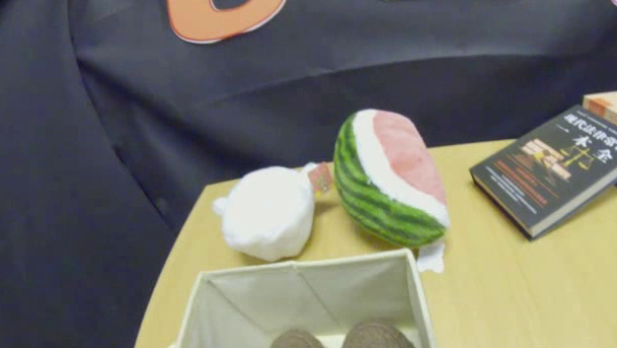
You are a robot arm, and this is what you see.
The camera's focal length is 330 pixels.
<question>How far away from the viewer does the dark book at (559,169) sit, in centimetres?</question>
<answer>38.2 centimetres</answer>
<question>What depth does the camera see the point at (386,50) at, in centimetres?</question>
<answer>63.4 centimetres</answer>
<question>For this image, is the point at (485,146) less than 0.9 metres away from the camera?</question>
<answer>Yep</answer>
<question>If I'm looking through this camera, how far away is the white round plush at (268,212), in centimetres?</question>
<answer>46.0 centimetres</answer>
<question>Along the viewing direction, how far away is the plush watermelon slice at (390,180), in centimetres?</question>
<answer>39.3 centimetres</answer>
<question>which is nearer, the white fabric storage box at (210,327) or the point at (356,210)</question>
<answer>The white fabric storage box at (210,327)</answer>
